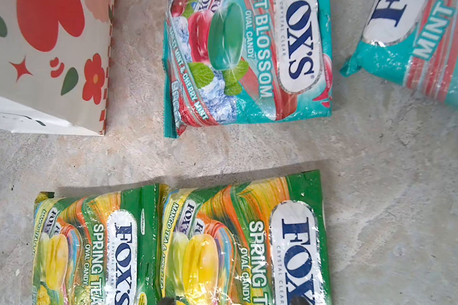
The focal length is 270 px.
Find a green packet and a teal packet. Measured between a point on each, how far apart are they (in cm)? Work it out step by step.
Green packet: pixel (222, 248), depth: about 20.7 cm
Teal packet: pixel (248, 28), depth: about 21.1 cm
Offset in the image plane: about 16.3 cm
Depth offset = 21.1 - 20.7 = 0.4 cm
Distance = sqrt(offset in the image plane^2 + depth offset^2) = sqrt(16.3^2 + 0.4^2) = 16.3 cm
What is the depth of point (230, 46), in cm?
21.4
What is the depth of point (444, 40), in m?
0.163
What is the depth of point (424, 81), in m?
0.169
